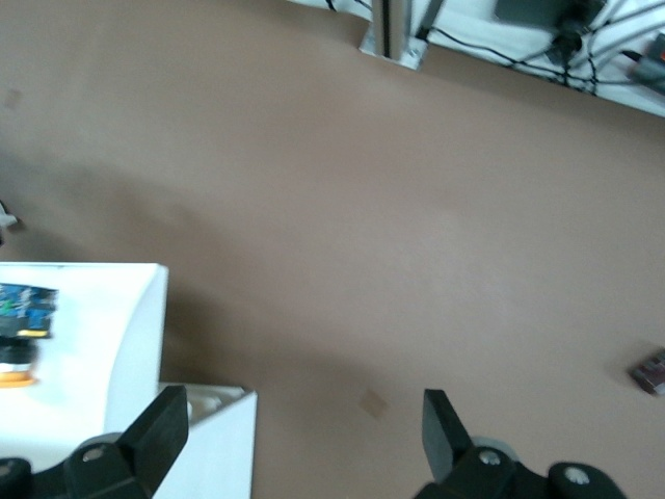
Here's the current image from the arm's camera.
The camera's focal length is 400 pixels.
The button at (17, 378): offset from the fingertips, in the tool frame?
Move 24.6 centimetres left, 6.2 centimetres down and 15.6 centimetres forward.

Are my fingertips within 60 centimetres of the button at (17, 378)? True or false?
True

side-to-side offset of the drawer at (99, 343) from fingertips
Looks like 17.6 centimetres left.

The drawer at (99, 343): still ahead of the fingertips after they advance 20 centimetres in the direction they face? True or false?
False

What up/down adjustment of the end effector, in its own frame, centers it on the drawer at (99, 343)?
The up/down offset of the drawer at (99, 343) from the tool axis, in the gripper's own frame, is 3.2 centimetres down.

